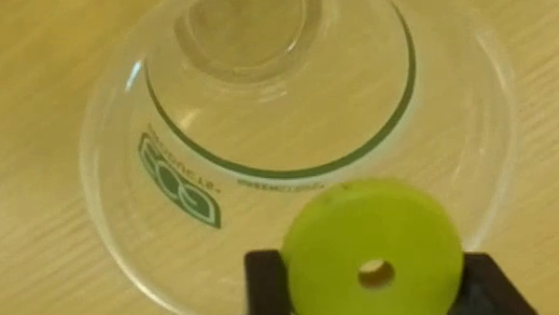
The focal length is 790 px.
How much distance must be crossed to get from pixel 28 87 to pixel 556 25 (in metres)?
0.182

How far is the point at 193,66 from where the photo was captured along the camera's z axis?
267 mm

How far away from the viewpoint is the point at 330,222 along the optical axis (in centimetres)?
15.7

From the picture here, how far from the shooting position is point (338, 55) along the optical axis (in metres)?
0.272

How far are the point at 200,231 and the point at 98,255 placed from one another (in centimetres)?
4.1

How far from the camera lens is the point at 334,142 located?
28.7cm

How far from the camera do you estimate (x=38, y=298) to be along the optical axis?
11.98 inches

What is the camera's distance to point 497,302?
5.72 inches

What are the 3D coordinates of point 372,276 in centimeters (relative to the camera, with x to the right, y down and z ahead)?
(1.9, 2.5, 16.3)

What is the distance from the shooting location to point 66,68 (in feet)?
0.859

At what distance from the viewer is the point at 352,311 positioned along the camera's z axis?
162mm

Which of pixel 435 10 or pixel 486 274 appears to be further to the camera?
pixel 435 10

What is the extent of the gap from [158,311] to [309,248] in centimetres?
17.3

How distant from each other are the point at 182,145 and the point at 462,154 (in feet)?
0.337

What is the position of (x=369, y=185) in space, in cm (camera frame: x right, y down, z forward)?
(1.8, 0.6, 15.9)

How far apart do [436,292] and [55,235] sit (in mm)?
175

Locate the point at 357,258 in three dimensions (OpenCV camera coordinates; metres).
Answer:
(0.015, 0.020, 0.159)

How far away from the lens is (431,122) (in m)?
0.289
